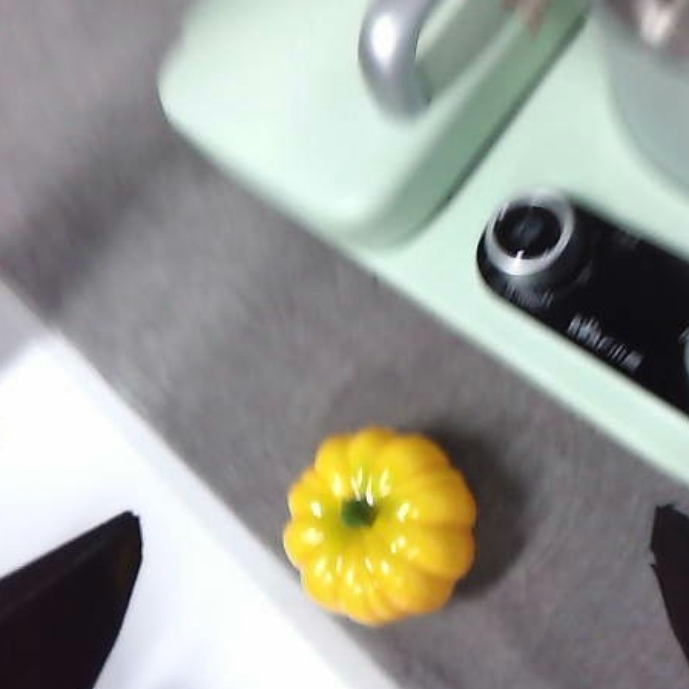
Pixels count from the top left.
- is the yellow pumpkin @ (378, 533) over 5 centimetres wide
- Yes
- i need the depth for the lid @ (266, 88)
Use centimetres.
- 31.1 centimetres
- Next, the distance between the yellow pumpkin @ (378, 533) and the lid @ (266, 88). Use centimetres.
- 20.1 centimetres
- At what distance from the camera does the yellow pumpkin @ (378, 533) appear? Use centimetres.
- 27.7 centimetres
